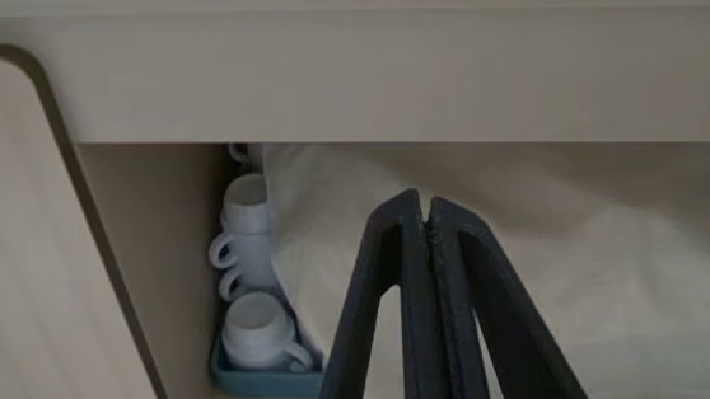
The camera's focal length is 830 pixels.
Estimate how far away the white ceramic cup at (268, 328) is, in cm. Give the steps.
True span ~ 7.5 cm
Endpoints: (267, 370), (269, 295)
Span in the image = sqrt((269 - 267)**2 + (370 - 295)**2) = 75 px
Distance from the camera = focal length * true span / span in the image = 830 * 7.5 / 75 = 83.0 cm
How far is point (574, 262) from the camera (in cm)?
72.0
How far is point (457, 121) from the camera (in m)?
0.49
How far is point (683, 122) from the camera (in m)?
0.48
